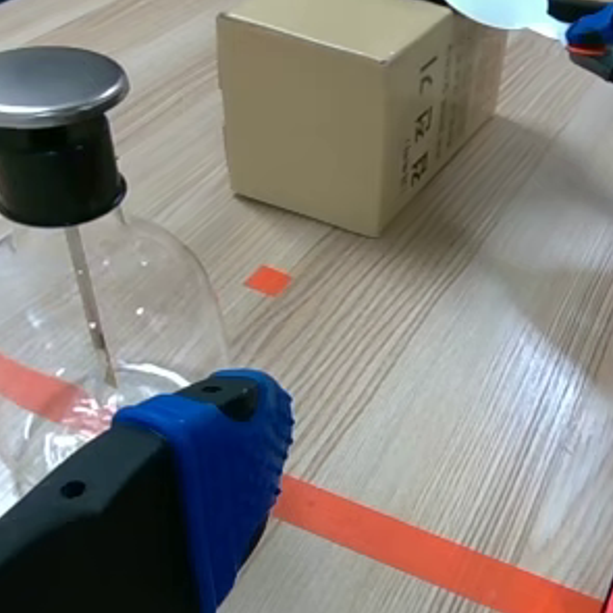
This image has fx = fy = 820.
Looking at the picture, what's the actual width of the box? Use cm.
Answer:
13.7
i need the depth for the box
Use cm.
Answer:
39.7
